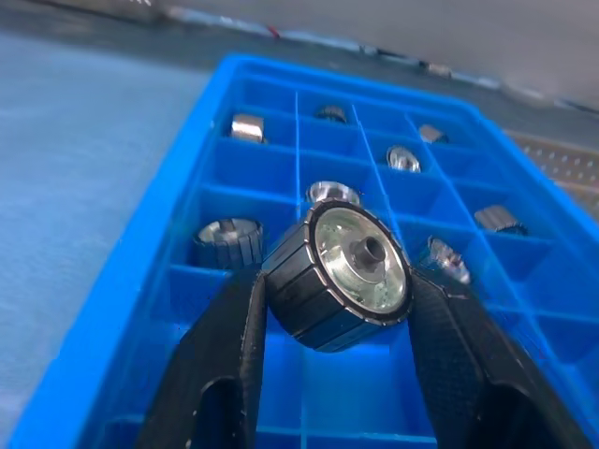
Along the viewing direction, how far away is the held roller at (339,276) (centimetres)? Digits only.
9
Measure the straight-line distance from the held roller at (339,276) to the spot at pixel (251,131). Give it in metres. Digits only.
0.18
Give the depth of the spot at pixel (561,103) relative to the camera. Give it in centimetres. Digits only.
62
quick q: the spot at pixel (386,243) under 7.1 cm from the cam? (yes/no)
No.
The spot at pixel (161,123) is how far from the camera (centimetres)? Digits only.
29
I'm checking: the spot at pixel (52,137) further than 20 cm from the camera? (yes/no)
Yes.
